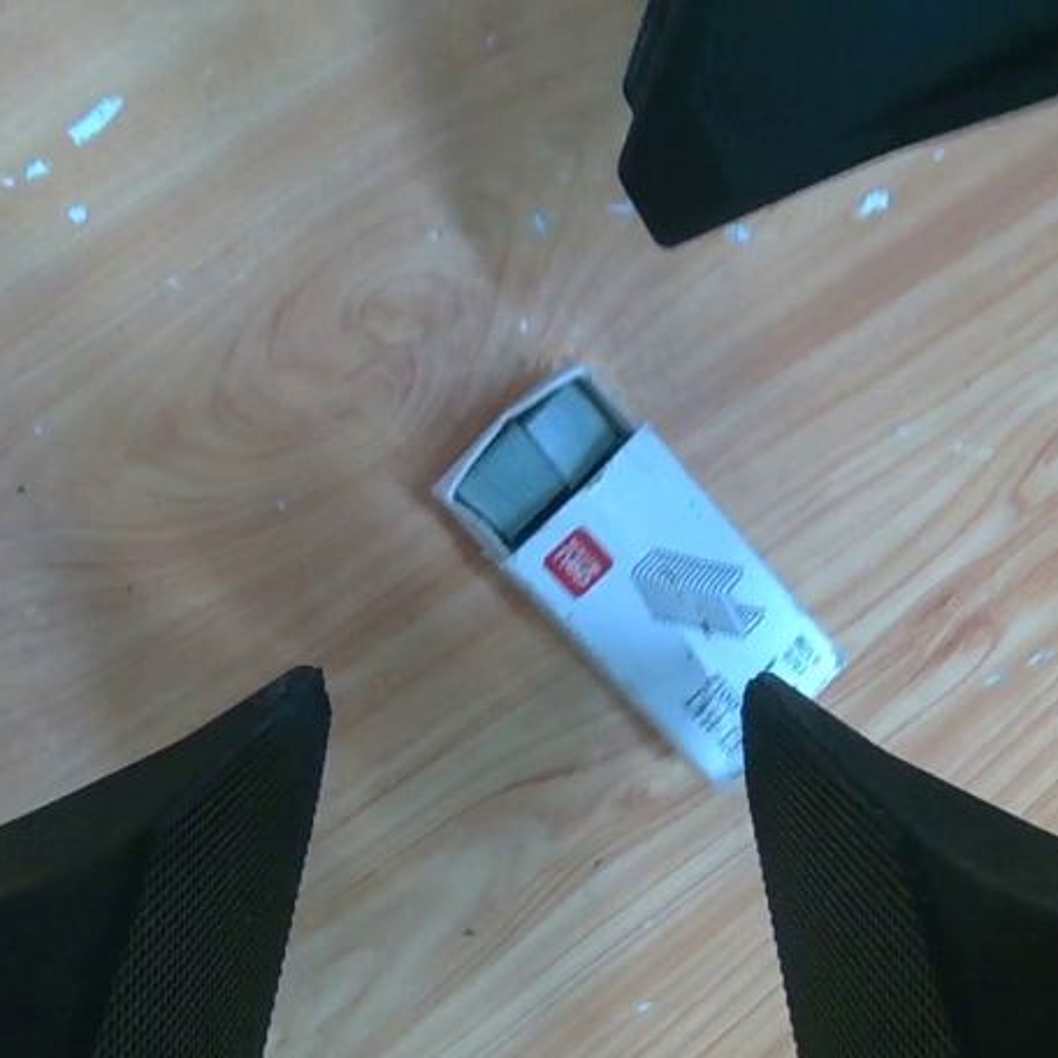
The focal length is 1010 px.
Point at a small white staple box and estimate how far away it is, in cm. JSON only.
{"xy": [569, 493], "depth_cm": 15.7}
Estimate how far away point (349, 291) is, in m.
0.15
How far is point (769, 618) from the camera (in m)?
0.16
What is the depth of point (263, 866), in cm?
11.6
